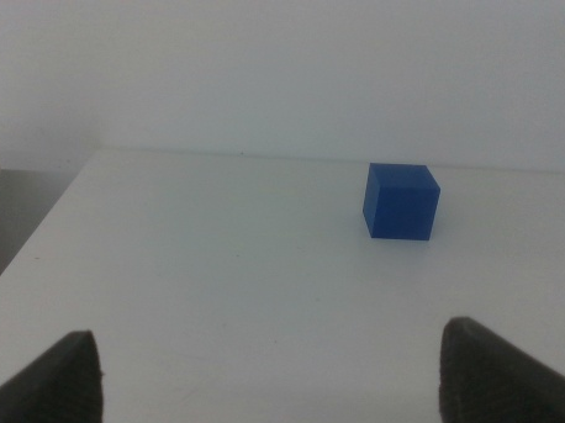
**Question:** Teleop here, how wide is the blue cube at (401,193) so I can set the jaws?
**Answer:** 6.2 centimeters

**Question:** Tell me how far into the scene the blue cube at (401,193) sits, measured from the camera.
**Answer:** 46.3 centimeters

